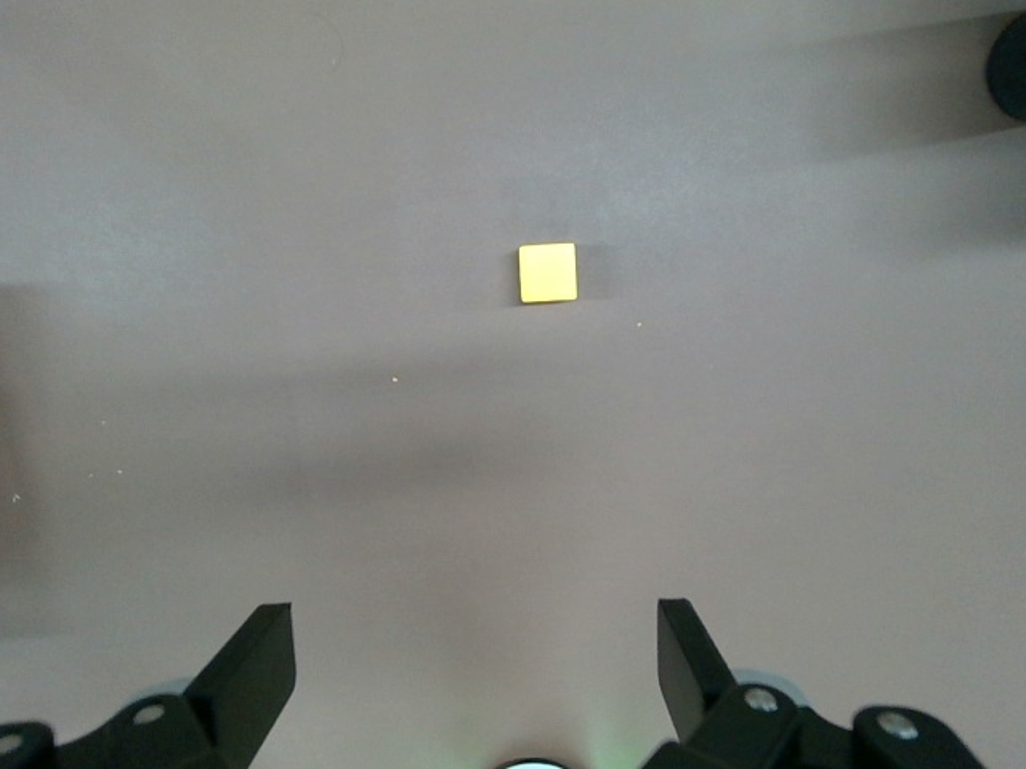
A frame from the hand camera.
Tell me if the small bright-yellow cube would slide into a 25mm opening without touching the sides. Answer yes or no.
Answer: no
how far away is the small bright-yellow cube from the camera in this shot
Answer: The camera is 559mm from the small bright-yellow cube.
